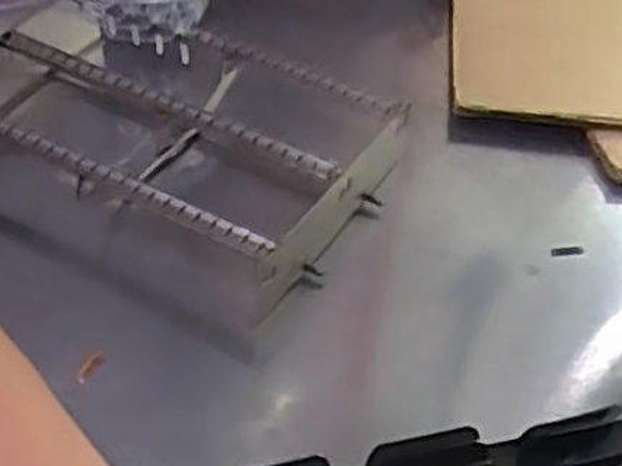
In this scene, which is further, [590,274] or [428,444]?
[590,274]

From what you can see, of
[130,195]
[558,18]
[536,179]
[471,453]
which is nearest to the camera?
[471,453]

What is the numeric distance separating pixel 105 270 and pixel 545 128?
372mm

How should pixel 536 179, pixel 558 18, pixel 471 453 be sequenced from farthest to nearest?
1. pixel 558 18
2. pixel 536 179
3. pixel 471 453

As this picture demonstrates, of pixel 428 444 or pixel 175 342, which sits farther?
pixel 175 342

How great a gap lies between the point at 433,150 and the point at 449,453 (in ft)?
1.223

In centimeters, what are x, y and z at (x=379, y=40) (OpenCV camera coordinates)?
(6.7, -19.0, 92.2)

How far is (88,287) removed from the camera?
699 millimetres

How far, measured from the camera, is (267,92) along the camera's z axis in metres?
0.769

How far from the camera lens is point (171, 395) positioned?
0.688m

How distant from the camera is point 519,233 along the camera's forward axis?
0.704m

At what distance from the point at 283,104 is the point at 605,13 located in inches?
14.36

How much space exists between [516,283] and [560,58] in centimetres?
37.2

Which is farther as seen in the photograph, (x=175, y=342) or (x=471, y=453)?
(x=175, y=342)

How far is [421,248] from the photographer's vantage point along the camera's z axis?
2.231 feet

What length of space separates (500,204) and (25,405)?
1.445 ft

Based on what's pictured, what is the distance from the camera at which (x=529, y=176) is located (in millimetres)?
755

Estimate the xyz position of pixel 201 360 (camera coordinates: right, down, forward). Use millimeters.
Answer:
(-79, 93, 676)

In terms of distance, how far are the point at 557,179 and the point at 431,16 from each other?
0.869ft

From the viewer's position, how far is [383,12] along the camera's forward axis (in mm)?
935

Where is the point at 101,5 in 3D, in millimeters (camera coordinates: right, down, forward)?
(-160, -173, 713)

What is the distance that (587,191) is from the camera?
740 millimetres

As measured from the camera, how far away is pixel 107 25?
2.537ft
